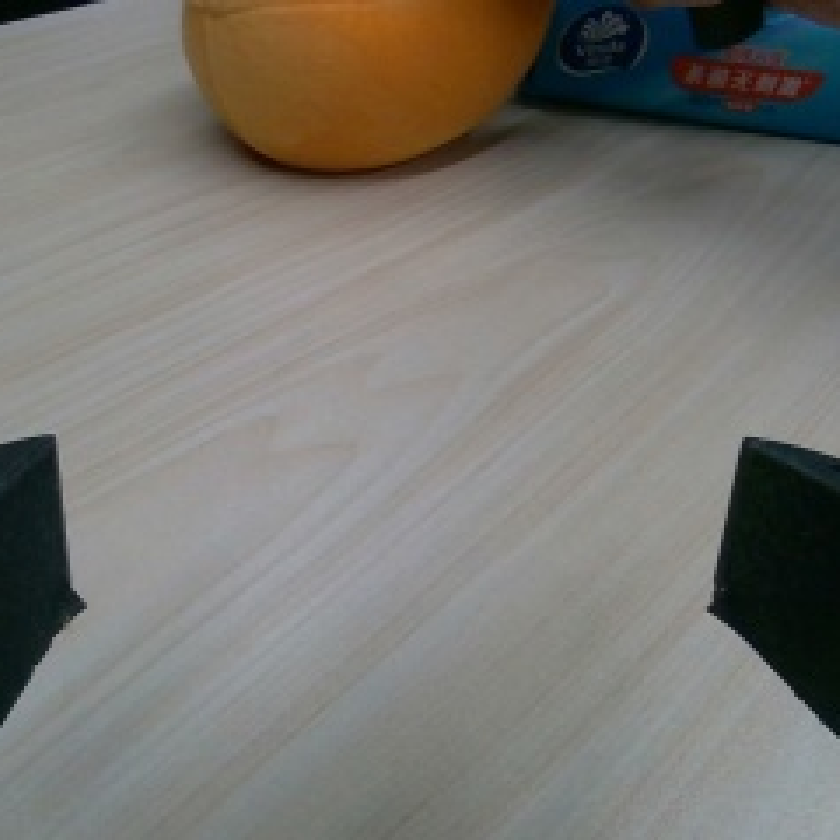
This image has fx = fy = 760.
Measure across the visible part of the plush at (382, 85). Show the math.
Real size: about 12.5 cm
Edges: (201, 85), (516, 85)
Apparent size = 516 - 201 = 315 px
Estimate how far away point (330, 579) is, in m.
0.17
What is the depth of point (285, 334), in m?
0.23
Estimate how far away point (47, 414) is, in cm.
20.8
